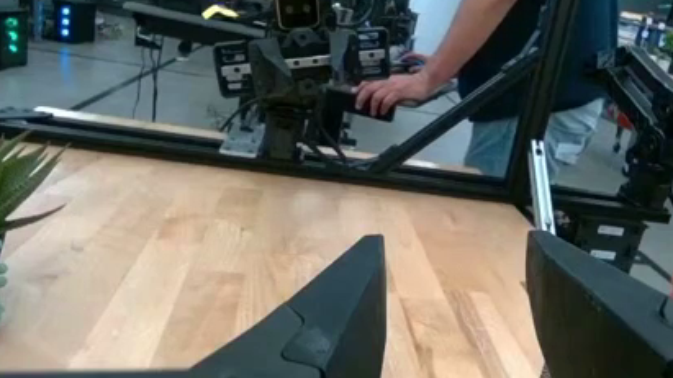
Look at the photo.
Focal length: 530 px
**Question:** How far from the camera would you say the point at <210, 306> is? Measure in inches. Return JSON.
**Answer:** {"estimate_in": 17.2}

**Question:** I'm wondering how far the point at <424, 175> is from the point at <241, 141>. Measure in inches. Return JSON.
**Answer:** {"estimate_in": 10.8}

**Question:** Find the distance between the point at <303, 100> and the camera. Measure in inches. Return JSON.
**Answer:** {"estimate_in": 29.0}

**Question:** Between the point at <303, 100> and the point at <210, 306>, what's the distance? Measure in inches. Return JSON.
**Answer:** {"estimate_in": 14.7}

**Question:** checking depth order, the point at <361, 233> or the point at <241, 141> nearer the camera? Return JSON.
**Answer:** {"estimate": "point at <361, 233>"}

